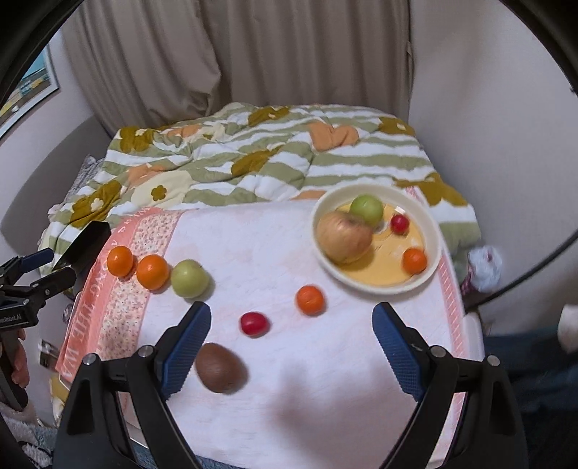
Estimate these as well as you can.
If you put the green apple seen at column 189, row 279 next to the red fruit seen at column 253, row 323 on a table, which would be longer? The green apple.
The green apple seen at column 189, row 279 is where the bowl seen at column 334, row 199 has to end up. Which way does it move, left or right? Left.
Could you work out how the red fruit seen at column 253, row 323 must move to reach the kiwi seen at column 221, row 372, in terms of the camera's left/right, up/down and forward/back? 3.1 cm to the left, 4.5 cm down, 4.4 cm back.
To reach where the bowl seen at column 334, row 199 sits, must the kiwi seen at column 221, row 372 move closer to the camera or farther from the camera? Farther.
As seen in the frame, should the bowl seen at column 334, row 199 be carried up or down to reach the red fruit seen at column 253, row 323? Down.
In this photo, which way must the bowl seen at column 334, row 199 travel vertically to reach the green apple seen at column 189, row 279: up or down? Down.
